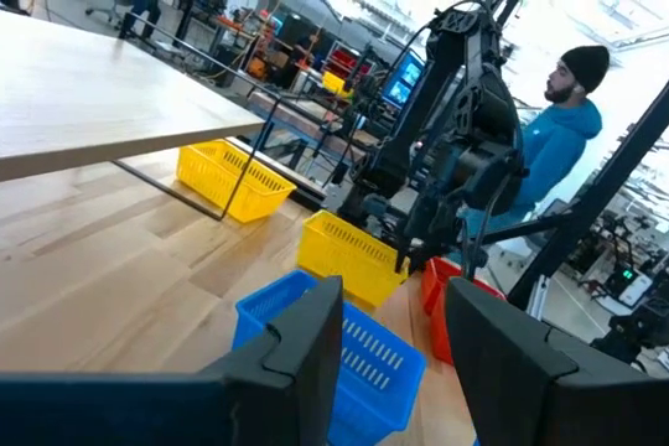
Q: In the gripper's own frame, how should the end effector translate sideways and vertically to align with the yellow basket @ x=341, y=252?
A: left by 4.3 centimetres, then down by 16.2 centimetres
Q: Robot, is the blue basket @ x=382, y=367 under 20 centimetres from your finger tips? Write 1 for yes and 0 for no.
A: 0
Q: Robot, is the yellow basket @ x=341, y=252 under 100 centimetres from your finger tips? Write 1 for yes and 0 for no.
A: 1
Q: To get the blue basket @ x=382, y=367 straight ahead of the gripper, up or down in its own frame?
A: down
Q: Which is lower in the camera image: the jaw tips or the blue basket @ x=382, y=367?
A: the blue basket @ x=382, y=367
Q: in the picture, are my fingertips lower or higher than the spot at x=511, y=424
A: higher
